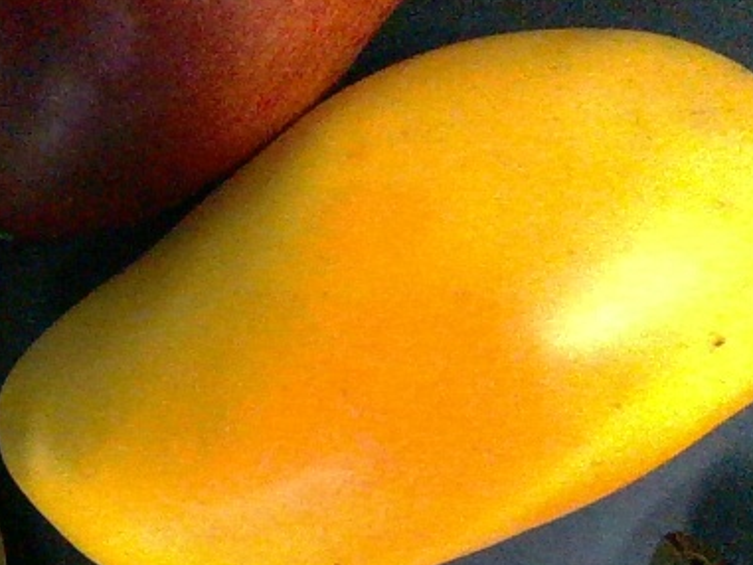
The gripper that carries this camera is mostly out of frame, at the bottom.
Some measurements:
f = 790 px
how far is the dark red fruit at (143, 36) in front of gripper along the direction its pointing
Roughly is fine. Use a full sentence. Moving straight along its axis, the tool tip reaches the level of the dark red fruit at (143, 36) after 2cm.
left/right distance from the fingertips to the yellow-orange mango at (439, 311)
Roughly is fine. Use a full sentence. Taken left-right from the claw, the yellow-orange mango at (439, 311) is located 1cm to the right.
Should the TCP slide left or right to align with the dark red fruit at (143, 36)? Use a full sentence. The side of the gripper that the dark red fruit at (143, 36) is on is the left.
